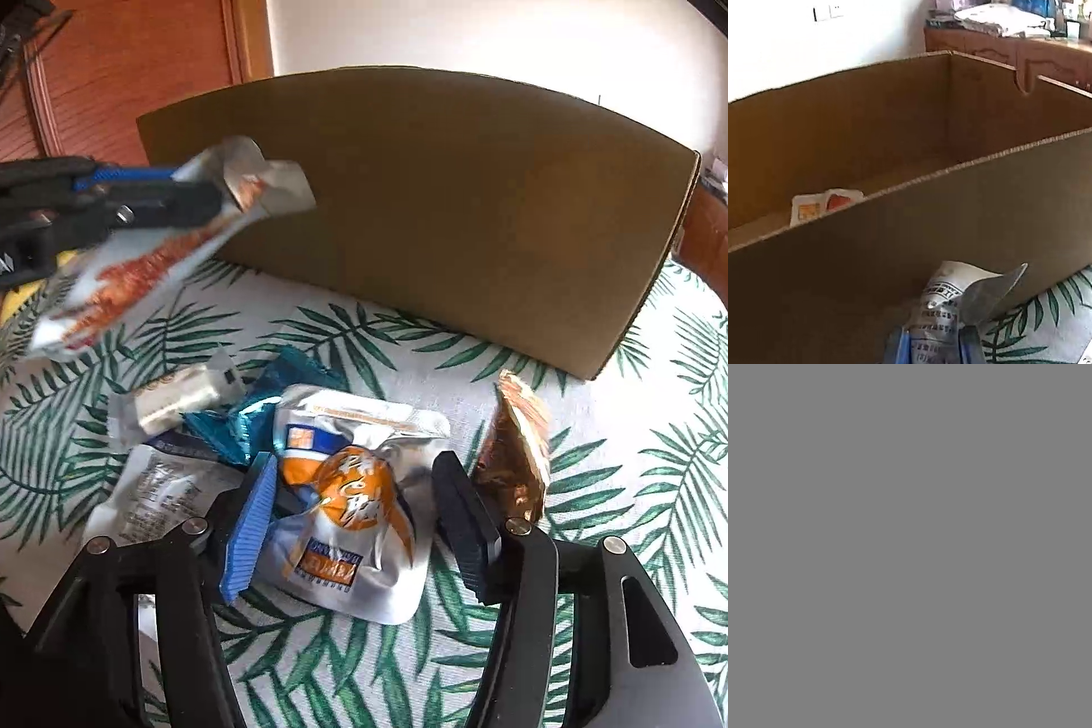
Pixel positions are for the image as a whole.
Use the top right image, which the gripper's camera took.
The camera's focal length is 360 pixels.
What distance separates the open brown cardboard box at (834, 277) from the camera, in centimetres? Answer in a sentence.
From the lens, the open brown cardboard box at (834, 277) is about 14 cm away.
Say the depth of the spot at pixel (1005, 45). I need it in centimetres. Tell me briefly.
The depth of the spot at pixel (1005, 45) is 163 cm.
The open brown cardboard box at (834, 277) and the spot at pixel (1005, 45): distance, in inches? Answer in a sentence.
A string stretched from the open brown cardboard box at (834, 277) to the spot at pixel (1005, 45) would measure 68 in.
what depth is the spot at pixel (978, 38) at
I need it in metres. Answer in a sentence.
Along the camera's viewing axis, the spot at pixel (978, 38) is 1.77 m out.
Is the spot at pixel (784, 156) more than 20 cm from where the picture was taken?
yep
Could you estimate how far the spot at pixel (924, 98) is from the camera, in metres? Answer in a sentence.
The z-distance from the camera to the spot at pixel (924, 98) is 0.38 m.
